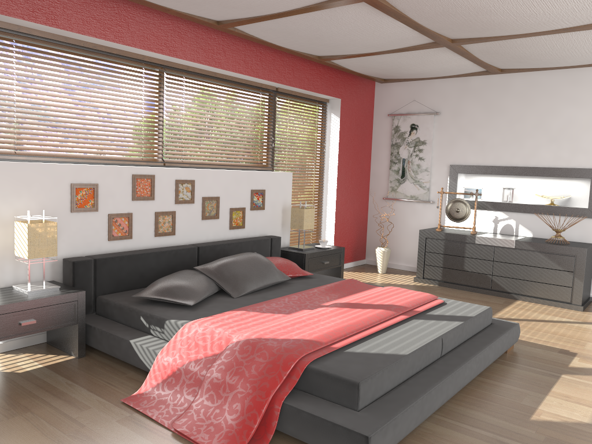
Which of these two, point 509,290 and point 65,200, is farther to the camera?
point 509,290

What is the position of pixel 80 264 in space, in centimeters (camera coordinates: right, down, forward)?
(-144, 28, 341)

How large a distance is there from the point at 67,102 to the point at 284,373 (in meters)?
2.61

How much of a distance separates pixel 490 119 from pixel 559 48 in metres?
1.59

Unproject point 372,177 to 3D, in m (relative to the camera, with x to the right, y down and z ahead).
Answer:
(1.02, -0.60, 6.86)

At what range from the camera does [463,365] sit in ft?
9.35

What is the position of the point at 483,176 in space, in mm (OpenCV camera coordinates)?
(2264, -549, 6206)

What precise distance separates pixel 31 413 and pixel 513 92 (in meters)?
5.45

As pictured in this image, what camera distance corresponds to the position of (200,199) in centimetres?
444

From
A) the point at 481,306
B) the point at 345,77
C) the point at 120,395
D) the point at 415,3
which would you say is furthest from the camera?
the point at 345,77

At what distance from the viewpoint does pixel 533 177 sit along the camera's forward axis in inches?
230

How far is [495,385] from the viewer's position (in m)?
3.04

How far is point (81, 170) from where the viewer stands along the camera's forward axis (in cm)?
356

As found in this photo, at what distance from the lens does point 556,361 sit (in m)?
3.50

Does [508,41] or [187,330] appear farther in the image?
[508,41]

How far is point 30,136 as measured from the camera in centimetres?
355

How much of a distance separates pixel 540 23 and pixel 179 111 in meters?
2.97

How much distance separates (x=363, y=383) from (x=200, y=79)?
3.41 m

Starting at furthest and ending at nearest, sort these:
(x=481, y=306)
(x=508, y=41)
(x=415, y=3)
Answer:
(x=508, y=41) > (x=481, y=306) > (x=415, y=3)

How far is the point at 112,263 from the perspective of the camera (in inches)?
142

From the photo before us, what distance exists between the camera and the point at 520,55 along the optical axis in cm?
460

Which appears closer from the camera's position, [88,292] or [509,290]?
[88,292]

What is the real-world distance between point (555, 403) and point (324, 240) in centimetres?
291
